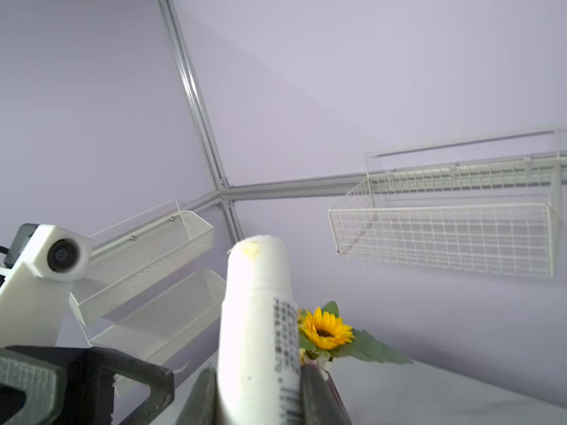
**Question:** From the camera, how far is the spot at pixel column 337, row 322?
(A) 98.9 cm
(B) 214.9 cm
(C) 45.5 cm
(D) 20.9 cm
**Answer:** (C) 45.5 cm

**Question:** What's the z-distance of the spot at pixel column 188, row 237 from the camera?
(A) 80.6 cm
(B) 153.3 cm
(C) 554.2 cm
(D) 291.4 cm
**Answer:** (A) 80.6 cm

**Question:** Report the depth value at the spot at pixel column 300, row 194.
(A) 109.0 cm
(B) 74.6 cm
**Answer:** (B) 74.6 cm

